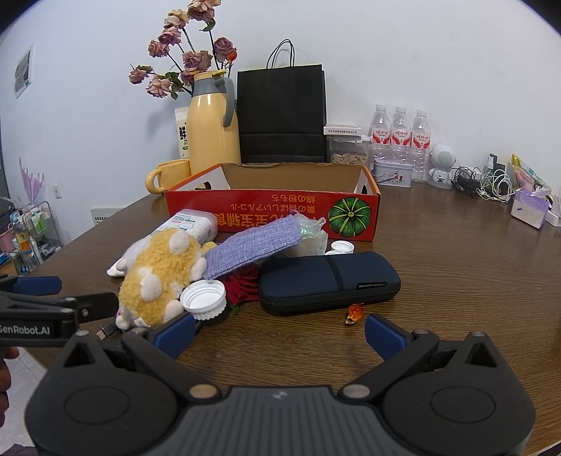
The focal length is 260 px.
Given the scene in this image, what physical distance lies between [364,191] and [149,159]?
2.920 feet

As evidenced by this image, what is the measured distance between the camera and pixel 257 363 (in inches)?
7.55

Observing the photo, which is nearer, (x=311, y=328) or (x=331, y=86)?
(x=311, y=328)

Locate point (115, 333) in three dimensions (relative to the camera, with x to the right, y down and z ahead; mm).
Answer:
(-162, 78, 210)

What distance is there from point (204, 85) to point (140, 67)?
31.4 centimetres

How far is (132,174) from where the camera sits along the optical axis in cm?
98.1

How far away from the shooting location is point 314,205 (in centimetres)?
34.6

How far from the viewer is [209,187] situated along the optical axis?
0.52m

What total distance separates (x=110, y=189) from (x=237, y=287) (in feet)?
3.88

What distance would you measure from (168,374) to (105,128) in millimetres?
1291

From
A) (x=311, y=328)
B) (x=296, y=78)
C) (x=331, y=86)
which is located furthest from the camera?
(x=331, y=86)

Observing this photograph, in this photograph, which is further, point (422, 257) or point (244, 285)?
point (422, 257)

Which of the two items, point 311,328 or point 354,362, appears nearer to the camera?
point 354,362

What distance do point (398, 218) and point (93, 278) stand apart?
20.02 inches

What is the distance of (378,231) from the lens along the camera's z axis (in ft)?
1.29

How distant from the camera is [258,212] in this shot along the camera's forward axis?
37.0 centimetres

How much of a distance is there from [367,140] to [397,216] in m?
0.27

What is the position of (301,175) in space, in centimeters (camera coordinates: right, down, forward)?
(4.4, -17.0, 55.1)

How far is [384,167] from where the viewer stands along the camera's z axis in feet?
2.06

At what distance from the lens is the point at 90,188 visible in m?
1.08

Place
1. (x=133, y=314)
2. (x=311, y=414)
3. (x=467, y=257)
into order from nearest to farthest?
1. (x=311, y=414)
2. (x=133, y=314)
3. (x=467, y=257)

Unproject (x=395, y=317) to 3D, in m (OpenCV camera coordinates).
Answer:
(0.109, 0.062, 0.226)

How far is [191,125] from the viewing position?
0.57 m
